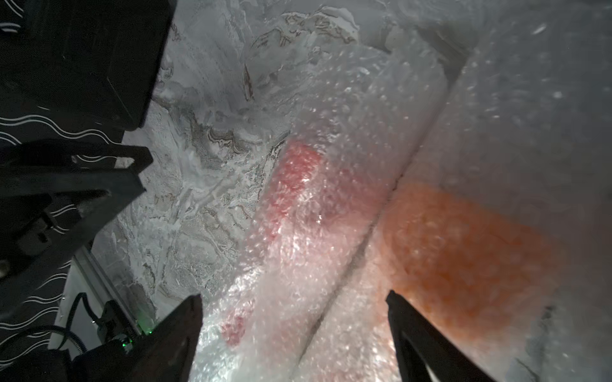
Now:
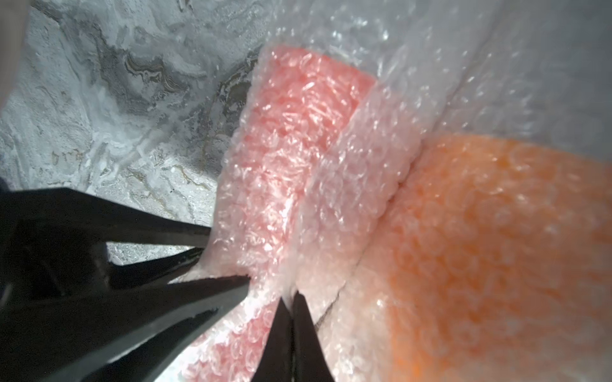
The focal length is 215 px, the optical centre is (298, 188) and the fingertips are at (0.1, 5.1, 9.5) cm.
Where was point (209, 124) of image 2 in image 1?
[263, 176]
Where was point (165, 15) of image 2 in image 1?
[236, 103]
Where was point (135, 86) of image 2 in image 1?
[214, 150]
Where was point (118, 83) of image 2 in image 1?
[203, 148]
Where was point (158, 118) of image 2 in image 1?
[228, 171]
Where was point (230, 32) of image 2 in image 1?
[279, 113]
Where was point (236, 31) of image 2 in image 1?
[284, 112]
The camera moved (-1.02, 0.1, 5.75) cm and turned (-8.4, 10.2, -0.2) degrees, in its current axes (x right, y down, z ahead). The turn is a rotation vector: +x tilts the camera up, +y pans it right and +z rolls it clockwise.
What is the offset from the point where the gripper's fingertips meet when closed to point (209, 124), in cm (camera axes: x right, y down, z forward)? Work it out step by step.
Match in image 1: (263, 176)
Lens distortion: small, but non-square pixels can throw off triangulation
Depth by eye ≈ 19.2 cm
Right of the camera ≈ -7.9 cm
Down from the camera ≈ -5.3 cm
From the fingertips = (right, down, depth) - fingertips = (-7.9, -5.3, 19.2) - (0.1, 5.1, 9.5) = (-8.0, -10.4, 9.7) cm
Would the fingertips close on that exact spot? no
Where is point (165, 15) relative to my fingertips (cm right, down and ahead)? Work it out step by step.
Match in image 1: (236, 103)
Lens distortion: small
With the camera's turn undone = (236, 103) rotated by (8.4, -10.2, 0.2) degrees = (185, 55)
Disparity in y = 55 - 15 = 40 px
Pixels from centre = 55 - 188 = -133 px
Depth = (focal length × move down - pixels from centre × move ahead) / disparity = (215 × 0.1 - (-133) × 5.75) / 40 = (21.5 - (-764.75)) / 40 = 786.25 / 40 = 19.7 cm
Right of the camera ≈ -12.3 cm
Down from the camera ≈ -14.9 cm
From the fingertips = (right, down, depth) - fingertips = (-12.3, -14.9, 19.7) - (0.1, 5.1, 9.5) = (-12.4, -20.0, 10.2) cm
Would the fingertips close on that exact spot? no
